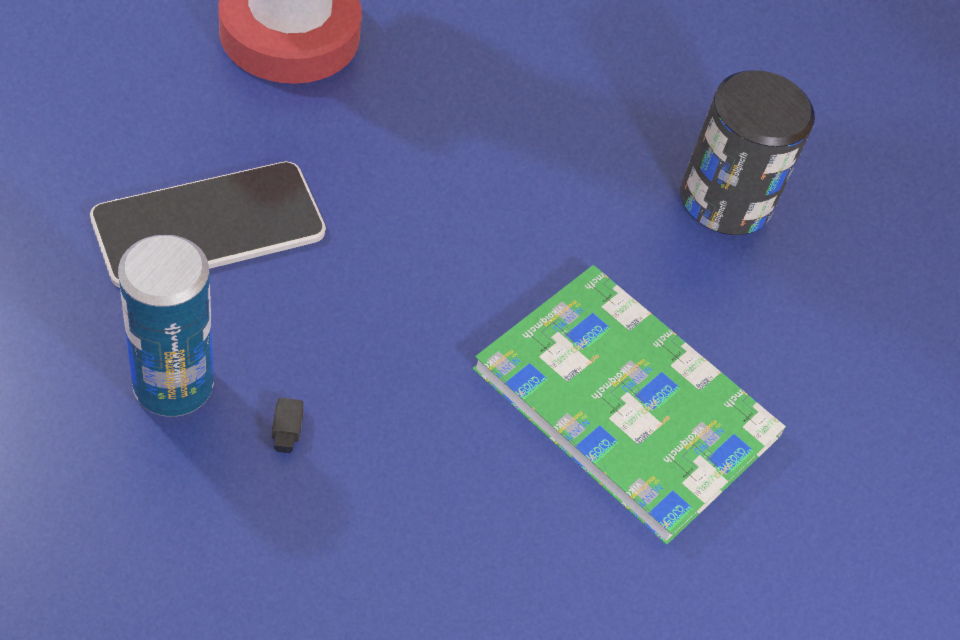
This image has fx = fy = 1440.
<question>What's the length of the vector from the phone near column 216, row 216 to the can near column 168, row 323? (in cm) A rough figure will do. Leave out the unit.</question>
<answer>20</answer>
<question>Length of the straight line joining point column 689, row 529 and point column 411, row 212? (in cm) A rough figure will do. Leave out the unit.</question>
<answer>32</answer>
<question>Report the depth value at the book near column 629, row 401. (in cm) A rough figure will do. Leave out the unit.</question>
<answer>98</answer>
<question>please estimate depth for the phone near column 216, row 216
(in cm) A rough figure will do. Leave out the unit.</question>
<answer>104</answer>
